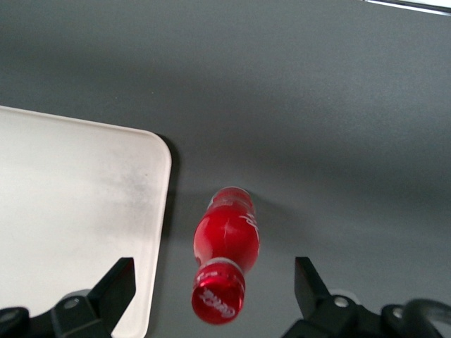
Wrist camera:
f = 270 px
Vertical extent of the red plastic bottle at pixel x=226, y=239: 0.184 metres
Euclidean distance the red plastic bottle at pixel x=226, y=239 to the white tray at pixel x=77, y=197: 0.226 metres
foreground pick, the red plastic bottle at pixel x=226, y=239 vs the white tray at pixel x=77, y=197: The red plastic bottle
